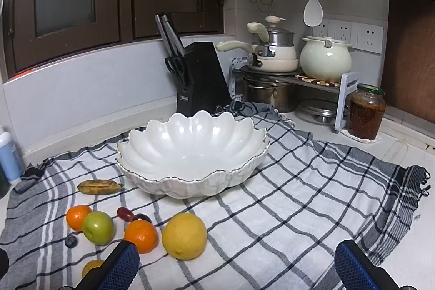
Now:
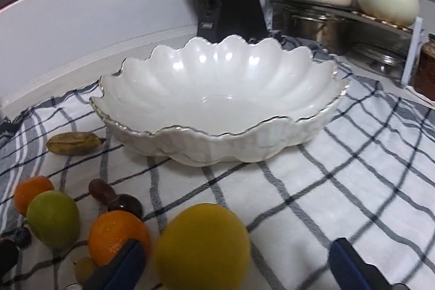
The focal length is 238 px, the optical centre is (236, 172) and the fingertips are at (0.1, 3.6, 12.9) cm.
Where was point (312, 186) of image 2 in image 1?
[246, 207]
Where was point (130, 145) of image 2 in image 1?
[142, 187]
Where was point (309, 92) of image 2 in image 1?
[249, 151]
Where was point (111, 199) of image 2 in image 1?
[132, 217]
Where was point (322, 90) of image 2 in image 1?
[257, 150]
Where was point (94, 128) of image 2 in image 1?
[111, 177]
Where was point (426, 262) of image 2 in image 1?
[320, 244]
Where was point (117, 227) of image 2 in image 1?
[142, 226]
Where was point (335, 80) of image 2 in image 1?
[264, 142]
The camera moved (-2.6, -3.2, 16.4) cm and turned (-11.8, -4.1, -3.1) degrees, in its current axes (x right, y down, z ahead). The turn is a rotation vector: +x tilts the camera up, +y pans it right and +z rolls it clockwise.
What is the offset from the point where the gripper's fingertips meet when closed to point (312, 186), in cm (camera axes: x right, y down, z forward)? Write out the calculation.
In image 1: (246, 207)
Lens distortion: small
Without the rotation = (246, 207) rotated by (11.8, 4.1, 3.1) degrees = (262, 159)
Disparity in x = 262 - 312 = -50 px
Pixels from centre = 262 - 236 = 26 px
Depth = (focal length * move right - pixels from centre * move ahead) / disparity = (238 * (-2.6) - 26 * 16.4) / (-50) = (-618.8 - 426.4) / (-50) = -1045.2 / (-50) = 20.9 cm
Right of the camera ≈ 6.9 cm
Down from the camera ≈ 1.3 cm
Offset = (right, down, depth) - fingertips = (6.9, 1.3, 20.9) - (0.1, 3.6, 12.9) = (6.8, -2.3, 8.0) cm
Would the fingertips close on that exact spot? no
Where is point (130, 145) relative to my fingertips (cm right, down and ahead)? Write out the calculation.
In image 1: (142, 187)
Lens distortion: small
Without the rotation = (142, 187) rotated by (11.8, 4.1, 3.1) degrees = (161, 133)
Disparity in x = 161 - 130 = 31 px
Pixels from centre = 161 - 236 = -75 px
Depth = (focal length * move right - pixels from centre * move ahead) / disparity = (238 * (-2.6) - (-75) * 16.4) / 31 = (-618.8 - (-1230)) / 31 = 611.2 / 31 = 19.7 cm
Right of the camera ≈ -9.5 cm
Down from the camera ≈ -2.4 cm
Offset = (right, down, depth) - fingertips = (-9.5, -2.4, 19.7) - (0.1, 3.6, 12.9) = (-9.6, -6.0, 6.8) cm
Would the fingertips close on that exact spot? no
